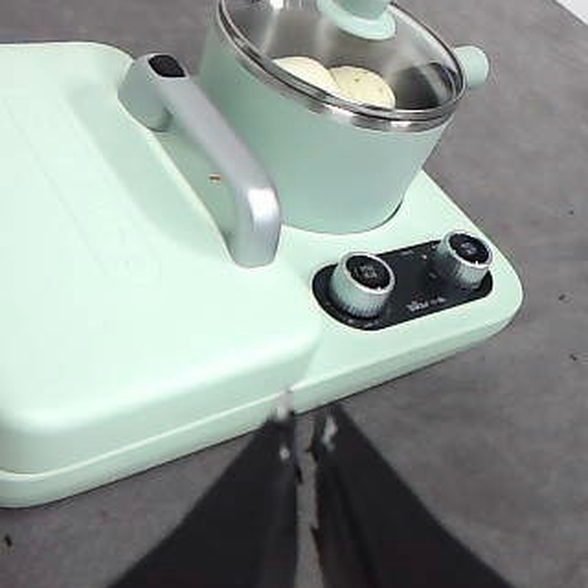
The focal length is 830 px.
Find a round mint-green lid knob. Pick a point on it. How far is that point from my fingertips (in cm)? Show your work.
Where the fingertips would meet: pixel (314, 432), depth ≈ 12.3 cm
Round mint-green lid knob: pixel (357, 10), depth ≈ 47.5 cm
Ahead = object depth - fingertip depth = 47.5 - 12.3 = 35.2 cm
Right of the fingertips ≈ 2.7 cm
Down from the fingertips ≈ -15.6 cm
Distance = √(ahead² + right² + down²) = √(35.2² + 2.7² + (-15.6)²) = 38.6 cm
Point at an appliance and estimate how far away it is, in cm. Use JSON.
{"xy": [96, 258], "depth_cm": 37.9}
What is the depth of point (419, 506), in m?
0.089
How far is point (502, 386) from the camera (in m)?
0.538
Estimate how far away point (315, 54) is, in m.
0.510
